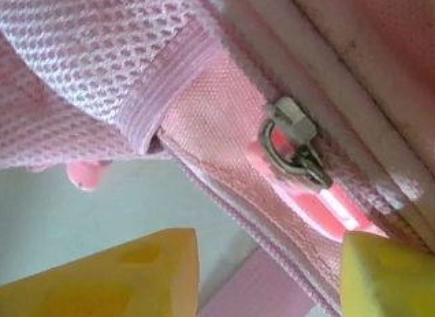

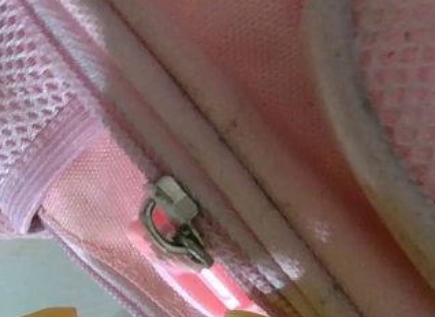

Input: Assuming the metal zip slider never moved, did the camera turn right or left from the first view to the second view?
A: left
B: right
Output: B: right
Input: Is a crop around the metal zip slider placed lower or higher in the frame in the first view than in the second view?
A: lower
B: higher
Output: B: higher
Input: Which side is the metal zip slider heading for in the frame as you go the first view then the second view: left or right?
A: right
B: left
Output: B: left
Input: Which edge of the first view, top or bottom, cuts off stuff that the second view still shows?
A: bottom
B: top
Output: B: top
